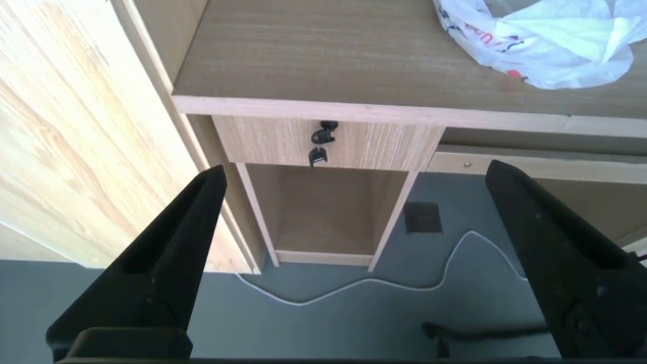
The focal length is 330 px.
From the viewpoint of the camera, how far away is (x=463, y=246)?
3.550ft

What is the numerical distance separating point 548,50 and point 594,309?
372mm

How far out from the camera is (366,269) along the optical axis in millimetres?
1029

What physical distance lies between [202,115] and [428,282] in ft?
2.745

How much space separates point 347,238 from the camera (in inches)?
36.71

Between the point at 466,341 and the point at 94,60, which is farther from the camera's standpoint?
the point at 466,341

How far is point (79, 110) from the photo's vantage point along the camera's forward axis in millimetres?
374

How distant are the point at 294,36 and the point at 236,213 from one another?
0.381 metres

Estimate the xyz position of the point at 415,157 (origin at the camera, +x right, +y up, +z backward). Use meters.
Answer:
(0.135, 0.035, -0.491)

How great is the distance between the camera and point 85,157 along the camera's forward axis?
0.453 meters

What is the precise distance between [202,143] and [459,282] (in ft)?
2.891

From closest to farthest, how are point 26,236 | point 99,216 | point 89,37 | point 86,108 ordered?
1. point 89,37
2. point 86,108
3. point 99,216
4. point 26,236

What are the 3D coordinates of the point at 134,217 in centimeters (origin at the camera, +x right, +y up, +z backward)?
(-35.1, -6.7, -61.5)

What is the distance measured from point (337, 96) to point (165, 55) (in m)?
0.178

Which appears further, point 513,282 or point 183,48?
point 513,282

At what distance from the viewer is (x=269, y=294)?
97.8cm

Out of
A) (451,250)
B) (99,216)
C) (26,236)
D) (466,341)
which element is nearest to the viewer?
(99,216)

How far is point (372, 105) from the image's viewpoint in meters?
0.363

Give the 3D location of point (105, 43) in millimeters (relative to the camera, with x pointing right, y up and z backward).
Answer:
(-192, 122, -294)

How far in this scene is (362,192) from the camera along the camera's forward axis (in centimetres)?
101.7

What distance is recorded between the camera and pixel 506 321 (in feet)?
3.158

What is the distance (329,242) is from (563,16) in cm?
71.2

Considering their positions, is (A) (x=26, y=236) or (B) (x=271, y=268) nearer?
(A) (x=26, y=236)
